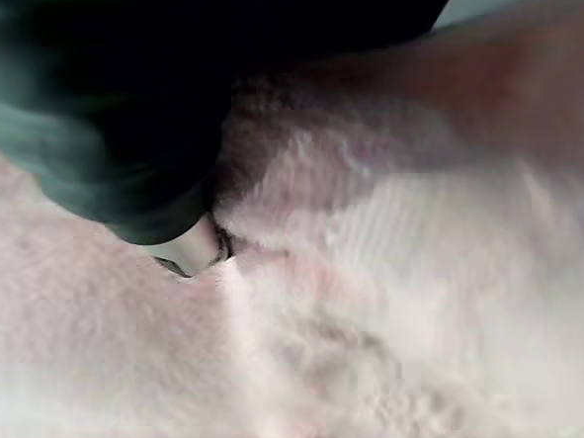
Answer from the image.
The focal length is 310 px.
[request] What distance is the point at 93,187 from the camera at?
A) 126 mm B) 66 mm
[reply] B
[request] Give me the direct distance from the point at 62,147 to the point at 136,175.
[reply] 14 mm.
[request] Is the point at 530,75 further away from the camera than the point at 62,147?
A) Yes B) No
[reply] A
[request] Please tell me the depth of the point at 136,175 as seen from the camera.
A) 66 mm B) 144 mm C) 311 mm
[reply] A
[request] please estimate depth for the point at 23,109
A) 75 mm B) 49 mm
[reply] B
